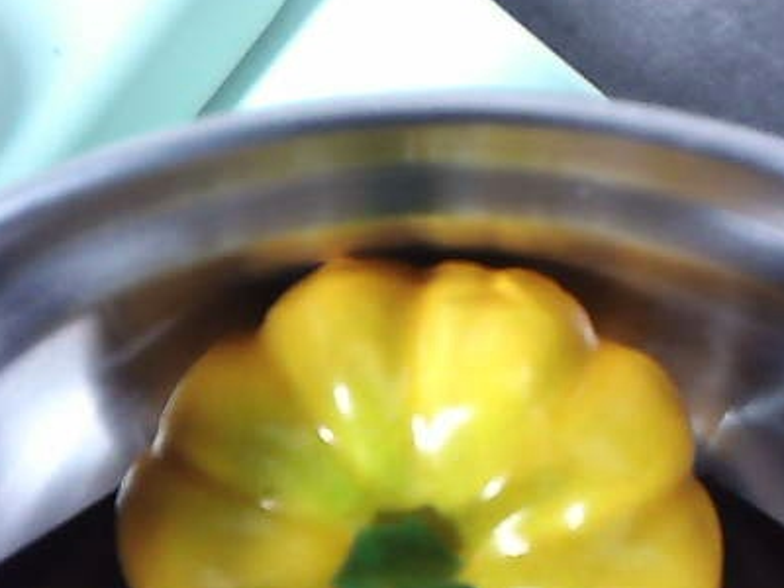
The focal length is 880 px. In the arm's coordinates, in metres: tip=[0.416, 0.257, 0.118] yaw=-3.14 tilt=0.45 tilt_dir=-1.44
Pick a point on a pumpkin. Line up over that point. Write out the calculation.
Pumpkin: at (420, 520)
Spot straight below the gripper: (418, 513)
Offset right in the picture ≈ 0.001 m
Offset up in the picture ≈ 0.002 m
Picture right, in the arm's axes = (cos(yaw), sin(yaw)) = (cos(-3.14), sin(-3.14)) = (-1.000, -0.002)
Picture up, in the arm's axes = (-sin(yaw), cos(yaw)) = (0.002, -1.000)
Move = offset right · picture right + offset up · picture up = 0.001 · (-1.000, -0.002) + 0.002 · (0.002, -1.000) = (-0.001, -0.002) m
Goal = tip + move = (0.416, 0.257) + (-0.001, -0.002) = (0.415, 0.255) m
Distance to move = √((-0.001)² + (-0.002)²) = 0.002 m
Lined up already (within 0.02 m)? 0.002 < 0.02, so yes
